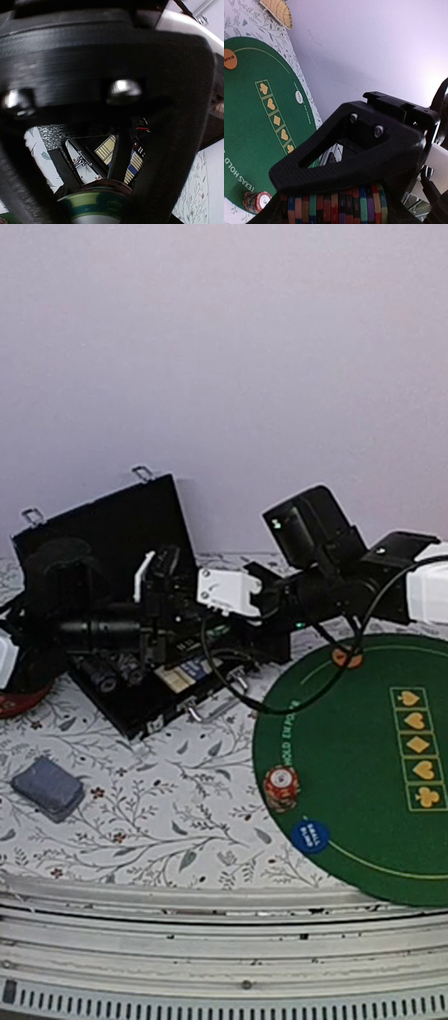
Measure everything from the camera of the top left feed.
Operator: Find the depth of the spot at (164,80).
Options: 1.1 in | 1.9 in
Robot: 1.1 in
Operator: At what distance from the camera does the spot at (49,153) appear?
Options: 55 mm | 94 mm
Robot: 94 mm
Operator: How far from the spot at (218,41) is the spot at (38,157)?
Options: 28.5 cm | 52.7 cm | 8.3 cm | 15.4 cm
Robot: 28.5 cm
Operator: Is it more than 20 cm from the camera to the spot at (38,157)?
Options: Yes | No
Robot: Yes
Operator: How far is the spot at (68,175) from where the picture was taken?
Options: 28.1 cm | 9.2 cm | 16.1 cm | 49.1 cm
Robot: 9.2 cm
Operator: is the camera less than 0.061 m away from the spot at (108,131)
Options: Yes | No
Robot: No
